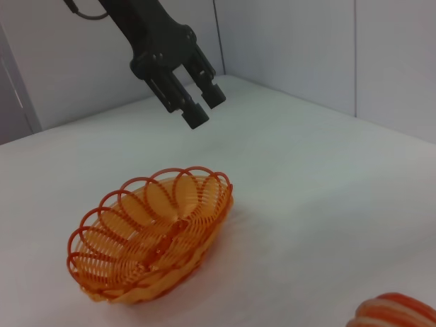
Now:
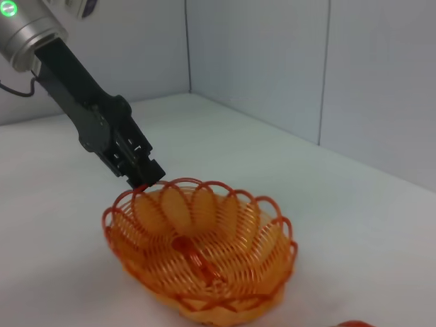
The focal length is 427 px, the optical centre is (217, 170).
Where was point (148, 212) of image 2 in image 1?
[199, 202]
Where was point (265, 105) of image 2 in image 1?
[298, 81]
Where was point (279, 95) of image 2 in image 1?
[311, 70]
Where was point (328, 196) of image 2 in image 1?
[366, 169]
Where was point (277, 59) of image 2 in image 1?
[306, 35]
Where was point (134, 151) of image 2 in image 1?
moved
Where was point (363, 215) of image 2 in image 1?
[402, 185]
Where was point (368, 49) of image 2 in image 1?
[396, 19]
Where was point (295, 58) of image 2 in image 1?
[324, 33]
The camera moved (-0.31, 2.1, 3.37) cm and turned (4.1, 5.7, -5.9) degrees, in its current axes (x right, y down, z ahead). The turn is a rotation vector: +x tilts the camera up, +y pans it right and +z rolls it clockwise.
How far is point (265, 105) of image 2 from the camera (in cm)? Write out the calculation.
Match in image 1: (298, 81)
Lens distortion: small
Without the rotation = (298, 81) rotated by (-4.1, -5.7, 5.9) degrees = (261, 120)
Disparity in y = 120 - 105 = 15 px
Pixels from centre = 120 - 170 = -50 px
Depth = (focal length * move down - pixels from centre * move ahead) / disparity = (427 * 2.1 - (-50) * 3.37) / 15 = (896.7 - (-168.5)) / 15 = 1065.2 / 15 = 71.0 cm
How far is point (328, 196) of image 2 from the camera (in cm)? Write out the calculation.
Match in image 1: (366, 169)
Lens distortion: small
Without the rotation = (366, 169) rotated by (-4.1, -5.7, 5.9) degrees = (318, 212)
Disparity in y = 212 - 196 = 16 px
Pixels from centre = 212 - 170 = 42 px
Depth = (focal length * move down - pixels from centre * move ahead) / disparity = (427 * 2.1 - 42 * 3.37) / 16 = (896.7 - 141.54) / 16 = 755.16 / 16 = 47.2 cm
